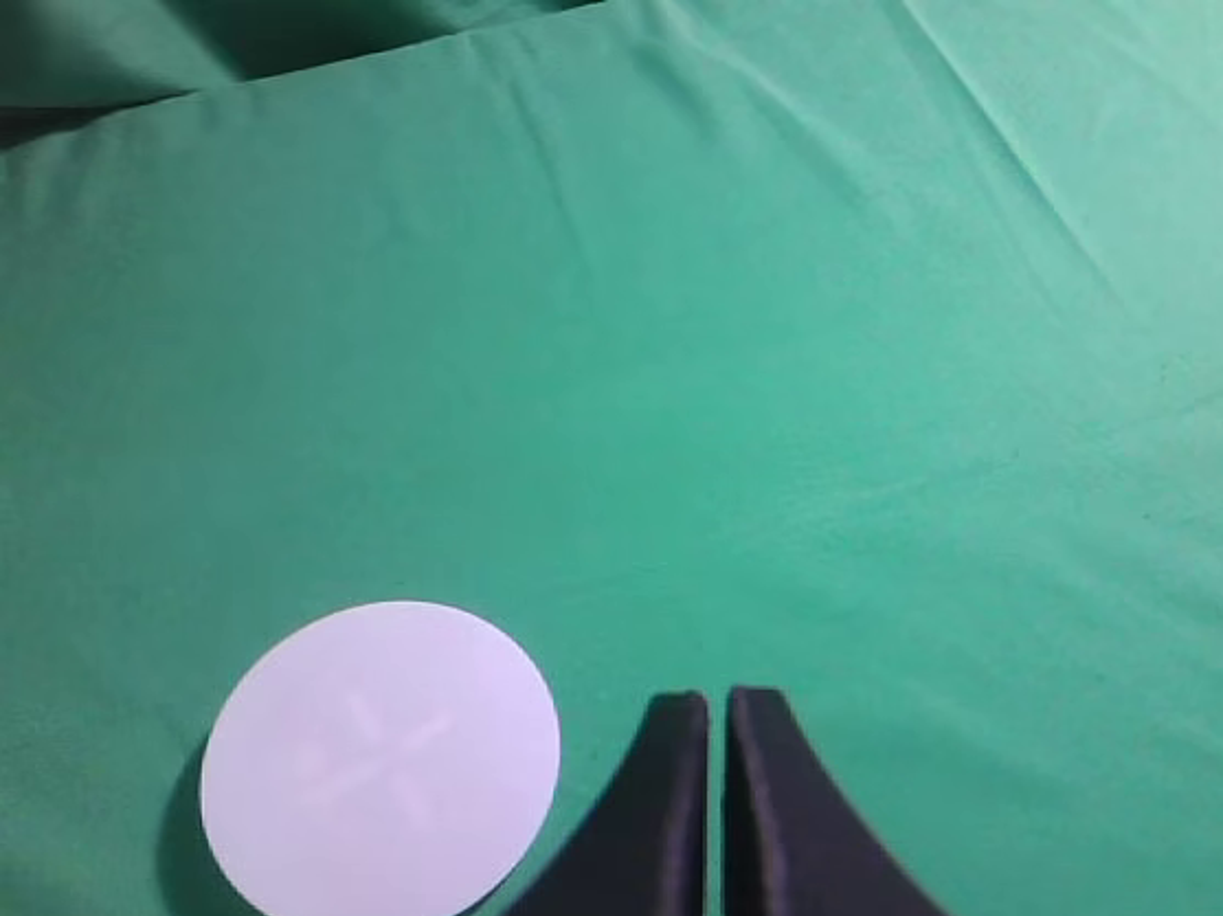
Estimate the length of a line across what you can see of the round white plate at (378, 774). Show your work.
True size ≈ 11.9 cm
Opposite edges: (203, 771), (558, 771)
Apparent size = 558 - 203 = 355 px
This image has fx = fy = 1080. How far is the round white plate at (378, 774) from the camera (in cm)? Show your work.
Depth = focal length × true size / apparent size = 1080 × 11.9 / 355 = 36.2 cm
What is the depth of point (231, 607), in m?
0.42
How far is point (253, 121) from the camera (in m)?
0.57
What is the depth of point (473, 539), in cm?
42.9
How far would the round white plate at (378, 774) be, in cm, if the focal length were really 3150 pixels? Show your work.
Depth = focal length × true size / apparent size = 3150 × 11.9 / 355 = 105.6 cm
